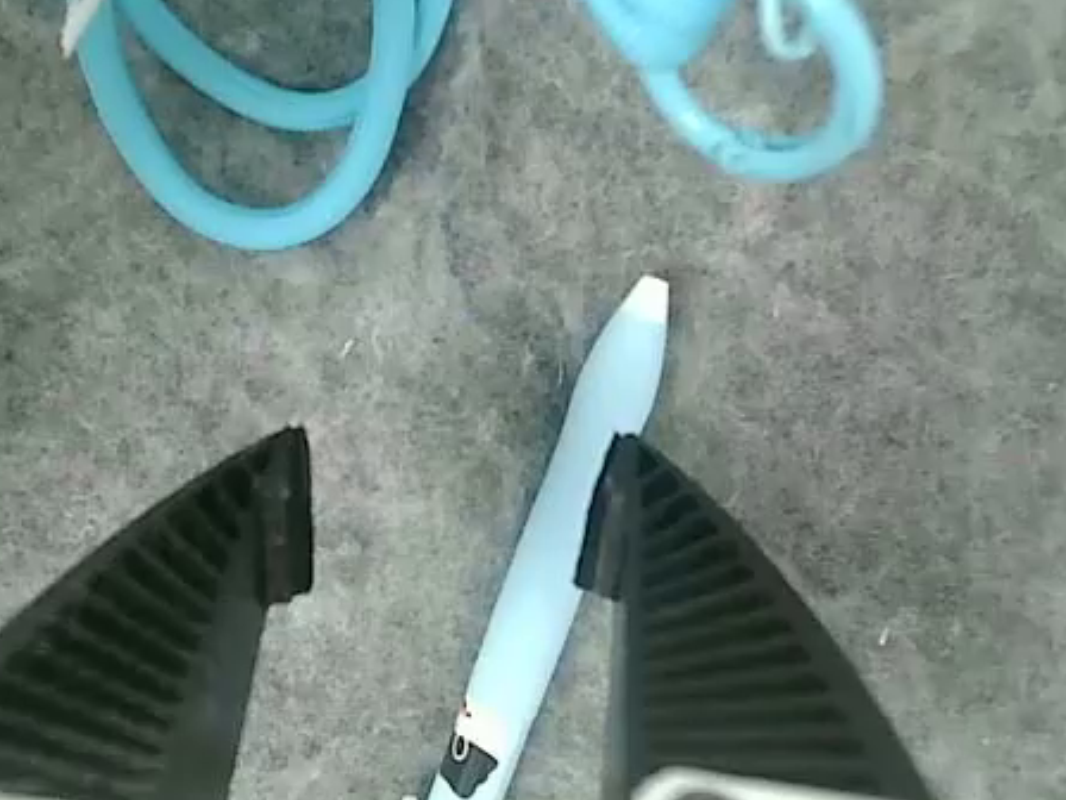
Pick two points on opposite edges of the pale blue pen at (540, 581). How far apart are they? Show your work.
True span: about 1.1 cm
Edges: (508, 569), (579, 597)
Apparent span = sqrt((579 - 508)^2 + (597 - 569)^2) = 76 px
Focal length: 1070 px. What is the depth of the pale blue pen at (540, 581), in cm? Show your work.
Depth = focal length * true span / apparent span = 1070 * 1.1 / 76 = 15.5 cm
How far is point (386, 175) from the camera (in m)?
0.154
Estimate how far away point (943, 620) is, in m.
0.164
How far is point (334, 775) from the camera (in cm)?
16.9
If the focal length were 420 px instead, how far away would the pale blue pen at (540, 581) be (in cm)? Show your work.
Depth = focal length * true span / apparent span = 420 * 1.1 / 76 = 6.1 cm
